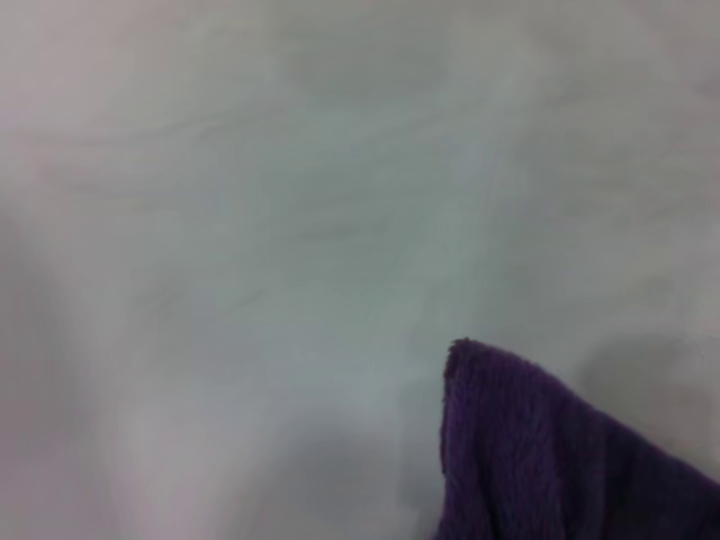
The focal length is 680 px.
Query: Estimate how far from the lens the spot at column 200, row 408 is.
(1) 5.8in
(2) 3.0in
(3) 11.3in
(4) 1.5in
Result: (3) 11.3in
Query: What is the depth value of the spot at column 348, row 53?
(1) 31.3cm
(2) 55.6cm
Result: (1) 31.3cm
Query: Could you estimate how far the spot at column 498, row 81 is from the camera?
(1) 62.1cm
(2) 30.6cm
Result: (2) 30.6cm
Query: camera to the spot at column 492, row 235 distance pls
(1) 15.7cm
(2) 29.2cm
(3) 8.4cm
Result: (2) 29.2cm
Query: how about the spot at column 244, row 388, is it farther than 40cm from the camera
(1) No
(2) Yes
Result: (1) No
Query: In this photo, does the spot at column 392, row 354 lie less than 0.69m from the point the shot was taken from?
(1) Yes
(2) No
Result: (1) Yes
